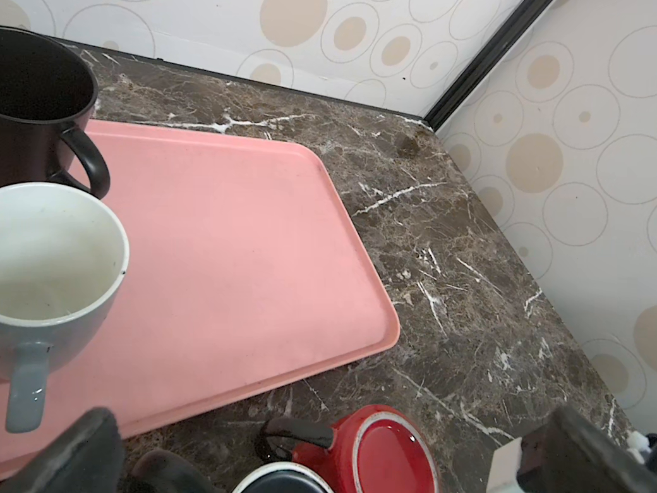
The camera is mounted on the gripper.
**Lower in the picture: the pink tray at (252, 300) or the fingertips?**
the fingertips

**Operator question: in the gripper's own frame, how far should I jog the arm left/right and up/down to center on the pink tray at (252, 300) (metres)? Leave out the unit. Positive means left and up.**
(0.071, -0.173)

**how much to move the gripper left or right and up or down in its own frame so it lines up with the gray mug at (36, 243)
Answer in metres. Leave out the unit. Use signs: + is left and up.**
(0.180, -0.057)

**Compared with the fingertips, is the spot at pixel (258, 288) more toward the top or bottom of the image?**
top

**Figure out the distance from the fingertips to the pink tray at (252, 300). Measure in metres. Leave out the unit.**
0.307

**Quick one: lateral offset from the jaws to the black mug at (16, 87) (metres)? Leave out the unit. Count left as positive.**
0.234

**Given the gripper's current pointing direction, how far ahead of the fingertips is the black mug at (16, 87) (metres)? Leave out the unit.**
0.254

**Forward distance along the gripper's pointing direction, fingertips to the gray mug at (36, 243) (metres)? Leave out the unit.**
0.157

